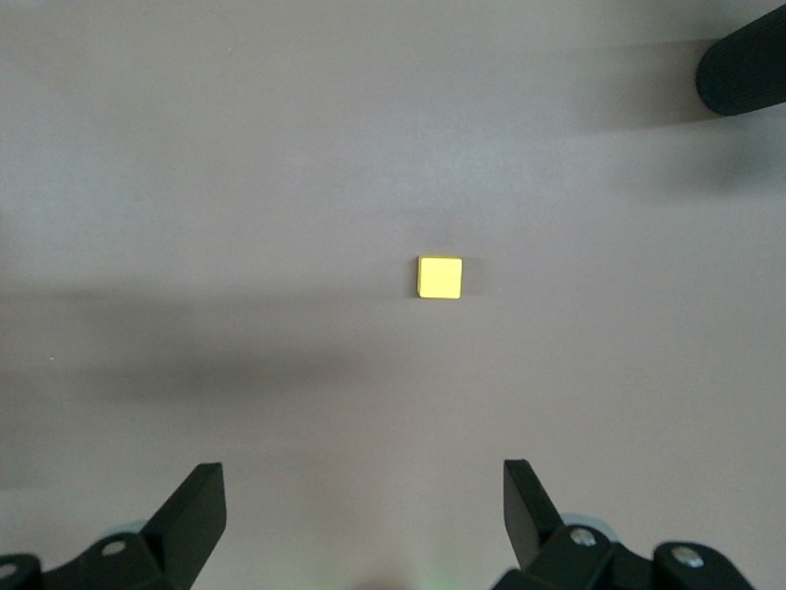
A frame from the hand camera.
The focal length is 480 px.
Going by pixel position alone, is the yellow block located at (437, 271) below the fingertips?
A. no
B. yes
A
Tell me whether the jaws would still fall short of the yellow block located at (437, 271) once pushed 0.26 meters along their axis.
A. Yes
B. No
A
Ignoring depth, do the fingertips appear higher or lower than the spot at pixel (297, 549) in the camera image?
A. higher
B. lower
A
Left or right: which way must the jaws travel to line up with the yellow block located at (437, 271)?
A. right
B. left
A
